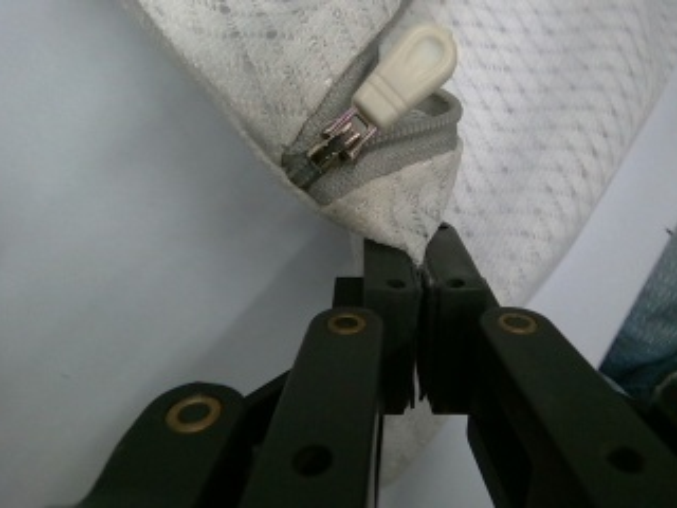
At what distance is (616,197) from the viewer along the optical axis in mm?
138

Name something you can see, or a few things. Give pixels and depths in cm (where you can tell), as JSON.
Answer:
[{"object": "grey cloth zipper tape", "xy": [392, 159], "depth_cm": 9.0}, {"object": "shiny metal slider", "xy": [335, 149], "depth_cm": 8.6}, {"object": "mesh laundry bag", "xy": [561, 117]}]

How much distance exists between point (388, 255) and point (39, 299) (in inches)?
2.96

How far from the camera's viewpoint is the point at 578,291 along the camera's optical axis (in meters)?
0.13

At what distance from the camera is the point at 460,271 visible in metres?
0.08

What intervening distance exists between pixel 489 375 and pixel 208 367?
2.57 inches

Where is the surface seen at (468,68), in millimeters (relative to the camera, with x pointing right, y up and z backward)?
(35, 50, -121)

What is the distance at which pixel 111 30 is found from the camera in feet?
0.39

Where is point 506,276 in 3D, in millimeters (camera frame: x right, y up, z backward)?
(42, -6, -112)

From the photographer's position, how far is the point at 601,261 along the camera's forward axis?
0.13 m

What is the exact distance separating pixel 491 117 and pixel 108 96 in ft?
0.33

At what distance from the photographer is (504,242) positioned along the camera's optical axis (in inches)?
4.43

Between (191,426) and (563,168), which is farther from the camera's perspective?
(563,168)

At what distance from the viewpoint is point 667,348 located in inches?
8.55

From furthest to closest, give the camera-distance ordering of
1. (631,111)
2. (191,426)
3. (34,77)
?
(631,111)
(34,77)
(191,426)

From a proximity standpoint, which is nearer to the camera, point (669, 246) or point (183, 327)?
point (183, 327)

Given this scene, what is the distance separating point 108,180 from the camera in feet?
0.36

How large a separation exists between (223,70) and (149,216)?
0.126 feet
